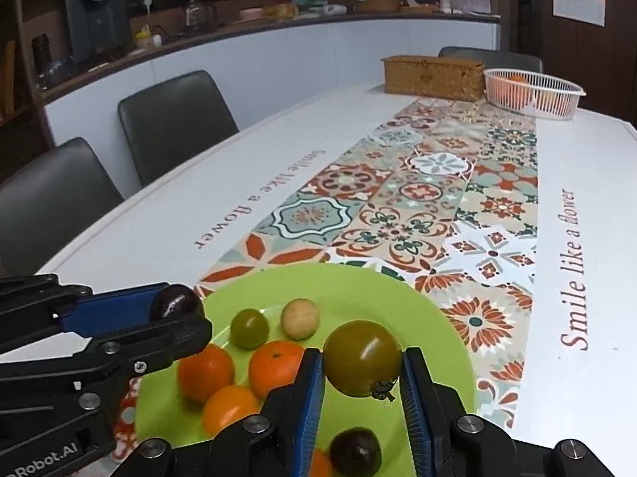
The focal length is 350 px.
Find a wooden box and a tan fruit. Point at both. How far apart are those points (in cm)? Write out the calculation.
Wooden box: at (446, 78), depth ≈ 76.1 cm
Tan fruit: at (301, 314), depth ≈ 23.4 cm
Gap across the image ≈ 55.0 cm
Depth gap = 76.1 − 23.4 = 52.7 cm
Distance = √(gap across the image² + depth gap²) = √(55.0² + 52.7²) = 76.2 cm
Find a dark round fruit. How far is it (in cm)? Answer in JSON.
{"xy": [355, 452], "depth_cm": 15.7}
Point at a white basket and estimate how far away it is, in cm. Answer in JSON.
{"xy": [532, 93], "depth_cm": 66.2}
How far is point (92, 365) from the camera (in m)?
0.084
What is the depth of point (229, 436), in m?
0.072
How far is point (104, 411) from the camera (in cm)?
7.1
